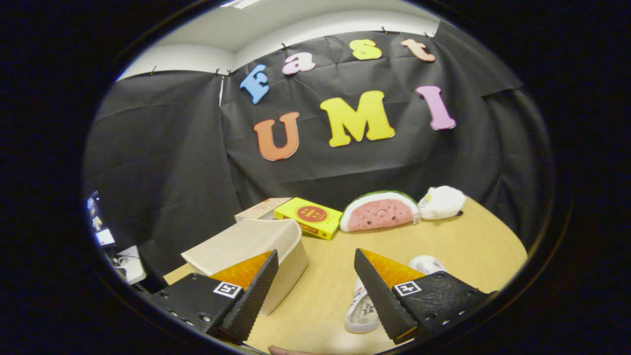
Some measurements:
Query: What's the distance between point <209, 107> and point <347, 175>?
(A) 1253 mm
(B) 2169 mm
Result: A
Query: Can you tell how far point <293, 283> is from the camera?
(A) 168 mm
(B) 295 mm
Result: B
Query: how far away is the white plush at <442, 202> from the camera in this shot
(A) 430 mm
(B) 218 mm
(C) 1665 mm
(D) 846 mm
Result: A
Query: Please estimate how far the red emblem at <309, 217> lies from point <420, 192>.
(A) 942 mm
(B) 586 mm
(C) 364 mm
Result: B
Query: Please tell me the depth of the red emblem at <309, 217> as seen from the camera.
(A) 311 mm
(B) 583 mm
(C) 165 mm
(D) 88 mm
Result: B
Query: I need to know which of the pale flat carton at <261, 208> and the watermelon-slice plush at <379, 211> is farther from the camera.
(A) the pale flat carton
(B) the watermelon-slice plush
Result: A
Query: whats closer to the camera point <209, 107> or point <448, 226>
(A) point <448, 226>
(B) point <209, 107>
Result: A
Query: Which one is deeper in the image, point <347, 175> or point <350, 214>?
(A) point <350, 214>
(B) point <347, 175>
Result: B
